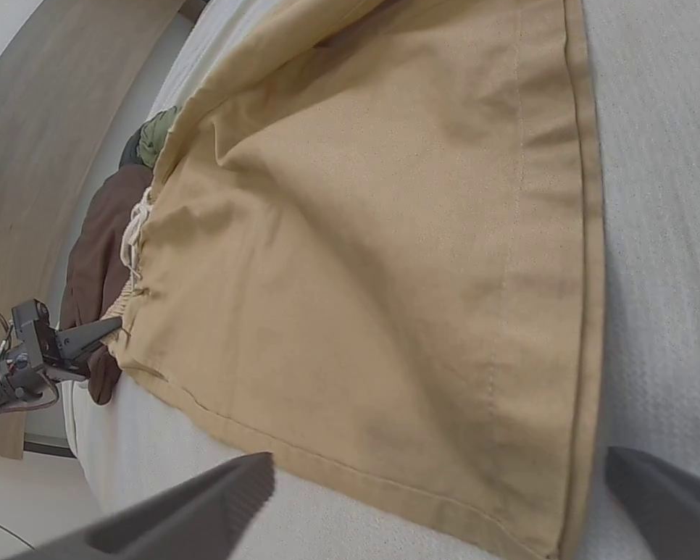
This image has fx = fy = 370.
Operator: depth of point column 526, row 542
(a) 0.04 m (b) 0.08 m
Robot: b
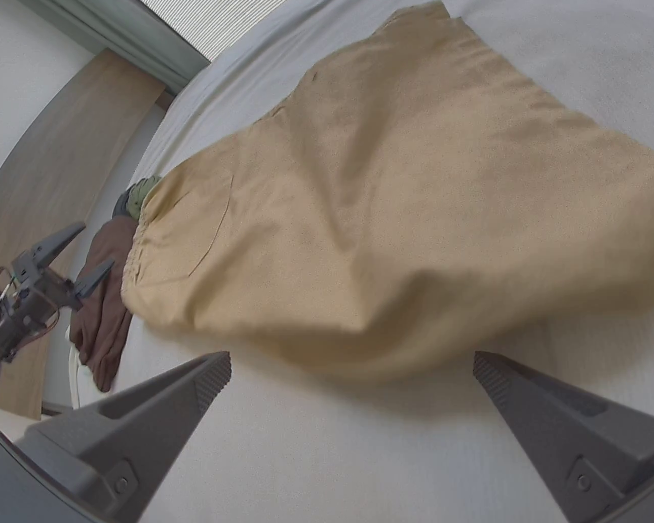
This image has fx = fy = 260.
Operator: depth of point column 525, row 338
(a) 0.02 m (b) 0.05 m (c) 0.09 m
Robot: c
